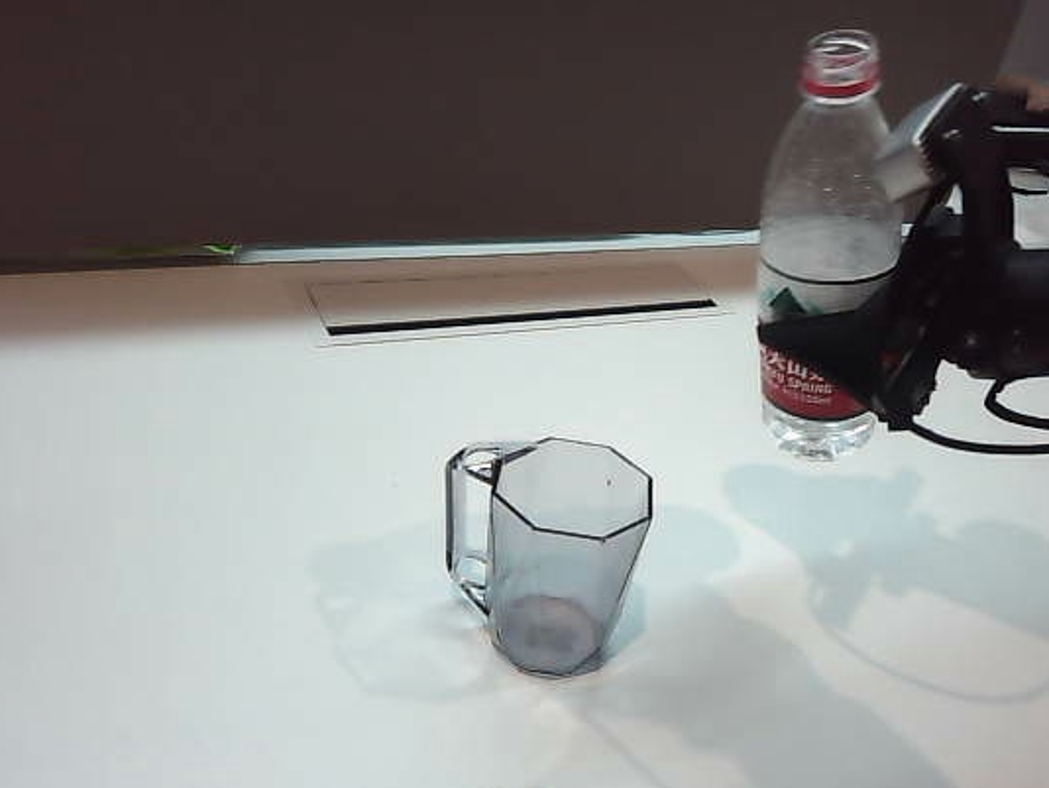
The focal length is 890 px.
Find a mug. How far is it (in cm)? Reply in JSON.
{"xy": [551, 568], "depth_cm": 42.2}
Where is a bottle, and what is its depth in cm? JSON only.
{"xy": [829, 221], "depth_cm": 40.8}
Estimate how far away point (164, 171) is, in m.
0.73
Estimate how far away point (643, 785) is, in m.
0.42
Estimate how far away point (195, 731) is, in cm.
41.1
